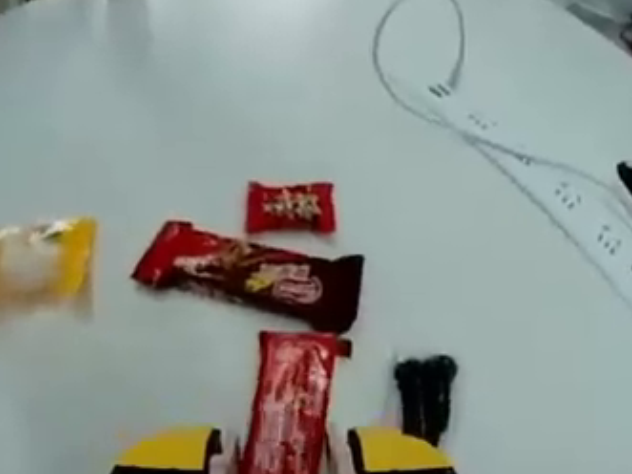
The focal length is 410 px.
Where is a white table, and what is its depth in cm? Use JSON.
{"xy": [146, 56], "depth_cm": 29.6}
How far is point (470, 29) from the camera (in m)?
0.382
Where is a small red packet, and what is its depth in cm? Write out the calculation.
Position in the image: (291, 207)
Edges: (247, 208), (335, 208)
Apparent size = 335 - 247 = 88 px
Real size ~ 4.2 cm
Depth = focal length * real size / apparent size = 410 * 4.2 / 88 = 19.6 cm
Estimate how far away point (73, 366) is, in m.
0.149
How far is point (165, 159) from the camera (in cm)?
22.2
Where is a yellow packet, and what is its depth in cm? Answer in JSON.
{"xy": [25, 260], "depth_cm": 15.9}
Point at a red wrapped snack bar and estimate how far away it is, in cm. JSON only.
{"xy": [283, 429], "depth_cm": 13.0}
